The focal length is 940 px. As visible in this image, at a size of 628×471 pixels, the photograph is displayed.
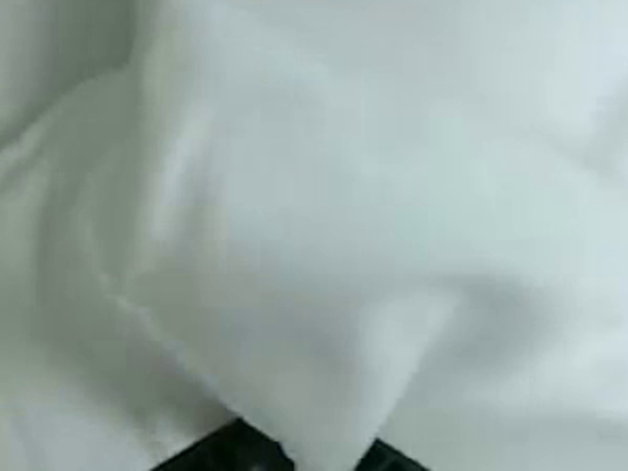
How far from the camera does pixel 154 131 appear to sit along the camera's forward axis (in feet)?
0.38

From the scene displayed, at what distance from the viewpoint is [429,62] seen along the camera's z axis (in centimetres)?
11.7

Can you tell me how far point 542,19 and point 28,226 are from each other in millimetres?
68

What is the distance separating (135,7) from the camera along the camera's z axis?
0.372ft

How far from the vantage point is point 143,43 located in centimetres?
11.4

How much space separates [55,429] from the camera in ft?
0.42

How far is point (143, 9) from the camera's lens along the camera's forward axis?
0.11 metres

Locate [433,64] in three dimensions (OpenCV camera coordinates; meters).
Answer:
(0.015, -0.021, 0.117)

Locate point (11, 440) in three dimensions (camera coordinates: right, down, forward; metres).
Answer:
(-0.041, 0.028, 0.130)

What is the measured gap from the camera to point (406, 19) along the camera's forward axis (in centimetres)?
11.5

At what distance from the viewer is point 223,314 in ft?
0.40

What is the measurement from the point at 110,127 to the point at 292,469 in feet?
0.16

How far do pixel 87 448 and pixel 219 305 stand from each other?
0.03 m

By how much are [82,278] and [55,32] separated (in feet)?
0.10

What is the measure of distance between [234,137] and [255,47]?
0.43 inches

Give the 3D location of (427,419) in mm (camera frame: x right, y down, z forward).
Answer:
(16, 26, 130)

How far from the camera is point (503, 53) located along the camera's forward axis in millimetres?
116
